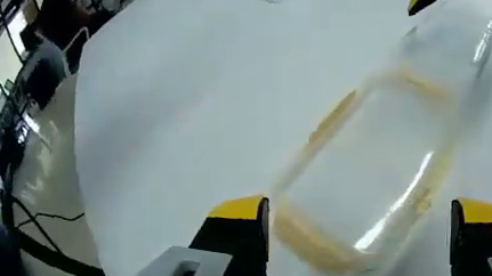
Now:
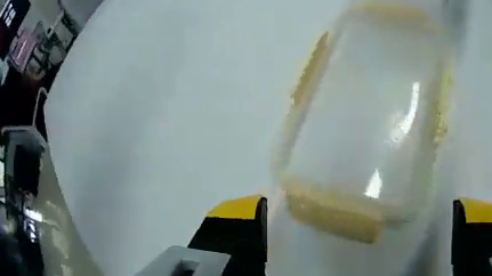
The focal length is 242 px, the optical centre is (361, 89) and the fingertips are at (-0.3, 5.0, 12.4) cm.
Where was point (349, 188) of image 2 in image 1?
[333, 227]
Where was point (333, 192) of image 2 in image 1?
[318, 226]
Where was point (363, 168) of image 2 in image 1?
[350, 215]
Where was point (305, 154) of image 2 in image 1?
[306, 188]
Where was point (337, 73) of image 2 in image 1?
[354, 130]
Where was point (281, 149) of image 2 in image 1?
[285, 176]
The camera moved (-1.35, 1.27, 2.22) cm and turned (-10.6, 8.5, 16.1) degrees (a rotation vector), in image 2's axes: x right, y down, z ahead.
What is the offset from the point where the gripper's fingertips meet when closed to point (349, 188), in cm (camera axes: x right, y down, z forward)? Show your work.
In image 1: (333, 227)
Lens distortion: too large to triangulate
Estimated depth ~ 15.4 cm
Right of the camera ~ -0.8 cm
Down from the camera ~ 6.7 cm
Offset = (right, down, depth) - fingertips = (-0.8, 6.7, 15.4) - (-0.3, 5.0, 12.4) = (-0.5, 1.7, 3.0) cm
Between the fingers? no
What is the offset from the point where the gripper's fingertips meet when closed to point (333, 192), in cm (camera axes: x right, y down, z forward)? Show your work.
In image 1: (318, 226)
Lens distortion: too large to triangulate
Estimated depth ~ 15.3 cm
Right of the camera ~ -1.8 cm
Down from the camera ~ 6.9 cm
Offset = (right, down, depth) - fingertips = (-1.8, 6.9, 15.3) - (-0.3, 5.0, 12.4) = (-1.5, 1.9, 2.9) cm
Between the fingers? no
